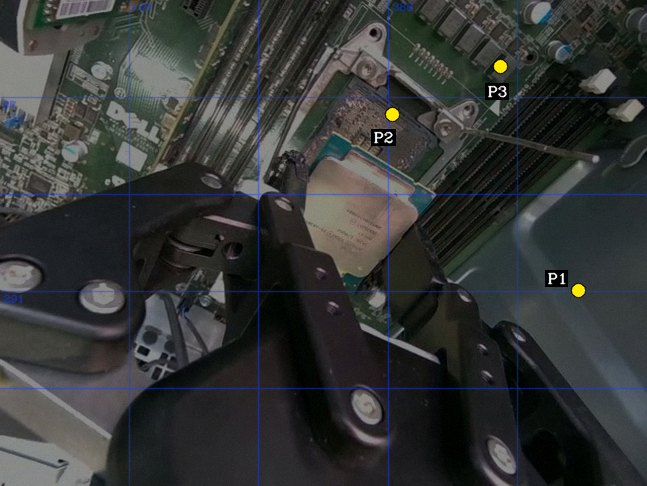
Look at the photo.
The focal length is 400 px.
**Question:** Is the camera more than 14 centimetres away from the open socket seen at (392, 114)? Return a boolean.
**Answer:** True

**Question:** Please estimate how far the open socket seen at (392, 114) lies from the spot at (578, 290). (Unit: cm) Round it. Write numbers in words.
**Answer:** Eleven centimetres.

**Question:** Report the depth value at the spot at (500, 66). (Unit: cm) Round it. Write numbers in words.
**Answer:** Seventeen centimetres.

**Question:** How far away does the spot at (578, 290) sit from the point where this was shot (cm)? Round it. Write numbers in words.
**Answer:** Seventeen centimetres.

